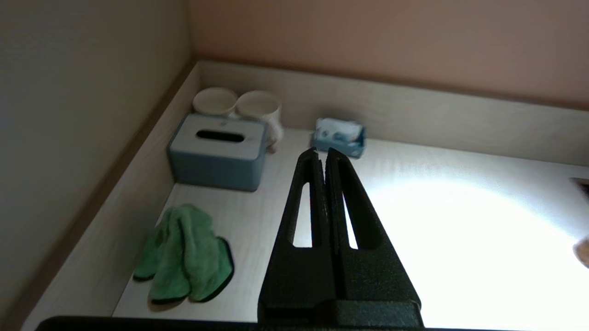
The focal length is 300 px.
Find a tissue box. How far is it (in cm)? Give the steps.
Pixel: (217, 144)
Edge pixels: (212, 186), (220, 117)
Size in pixels = sqrt((220 - 212)^2 + (186 - 117)^2) = 69 px
Physical size: about 13.5 cm
Depth = focal length * physical size / size in pixels = 300 * 13.5 / 69 = 58.7 cm
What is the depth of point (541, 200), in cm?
65.3
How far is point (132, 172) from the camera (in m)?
0.42
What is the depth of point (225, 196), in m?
0.57
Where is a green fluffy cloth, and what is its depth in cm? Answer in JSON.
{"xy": [187, 262], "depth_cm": 41.6}
